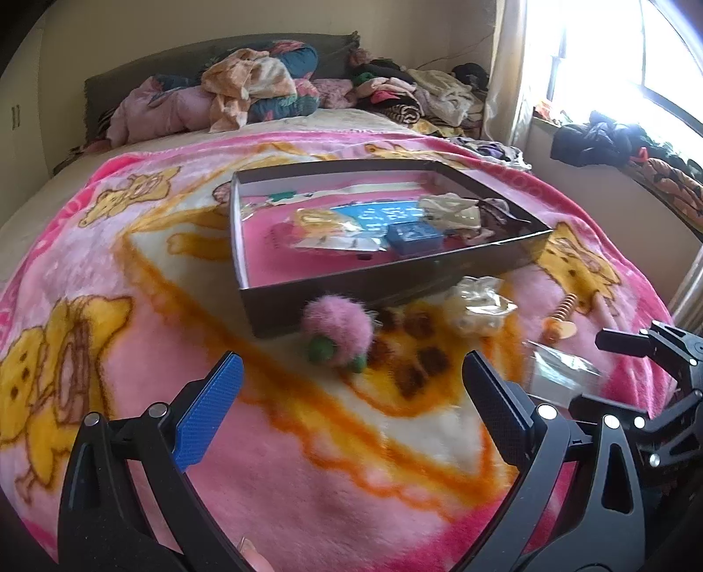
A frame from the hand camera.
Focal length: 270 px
(1) The spot at pixel column 553, row 352 — depth?
Solution: Roughly 14.7 cm from the viewpoint.
(2) Which would the camera see as farther away: the spot at pixel column 254, row 358 or the spot at pixel column 475, row 85?
Solution: That's the spot at pixel column 475, row 85.
(3) Please tell me the depth of the blanket at pixel column 131, row 308 as seen from the camera.
Solution: 15.9 cm, roughly.
(4) Now find how far the dark shallow box at pixel column 293, row 299 is from the blanket at pixel column 131, row 308.
Solution: Approximately 14.0 cm.
(5) how far between the spot at pixel column 309, row 407 and the spot at pixel column 553, row 352
Solution: Looks like 16.7 cm.
